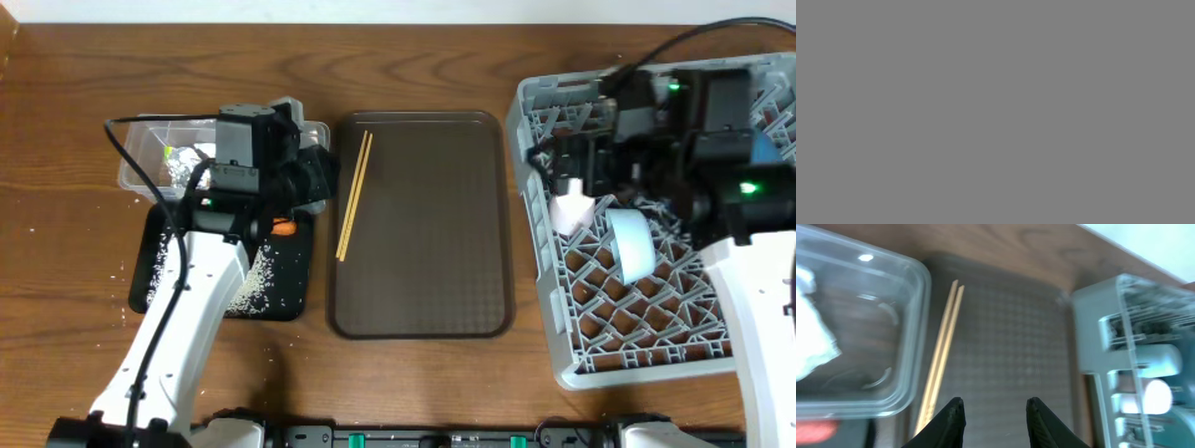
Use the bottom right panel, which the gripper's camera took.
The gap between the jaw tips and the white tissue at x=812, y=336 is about 0.207 m.
